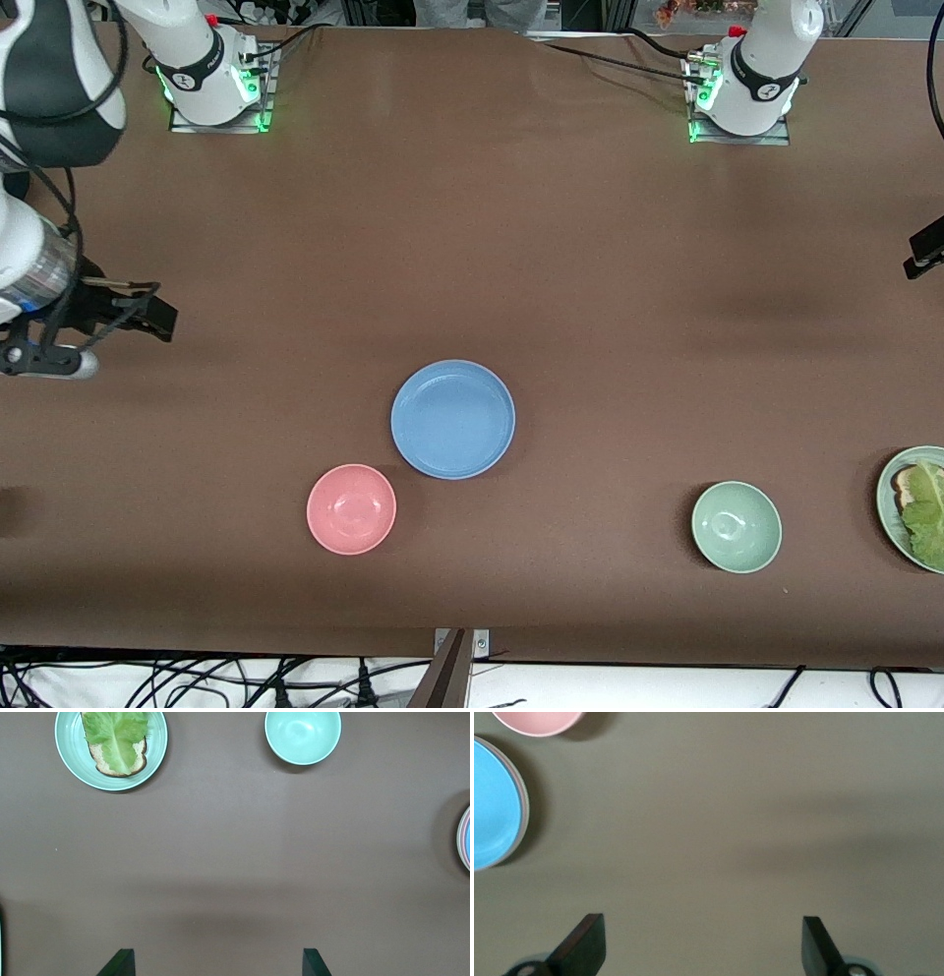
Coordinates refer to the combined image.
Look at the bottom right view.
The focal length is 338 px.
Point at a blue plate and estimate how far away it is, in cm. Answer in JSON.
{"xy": [476, 805], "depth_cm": 48.6}
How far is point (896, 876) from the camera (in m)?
0.51
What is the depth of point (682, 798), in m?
0.49
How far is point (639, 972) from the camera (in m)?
0.54
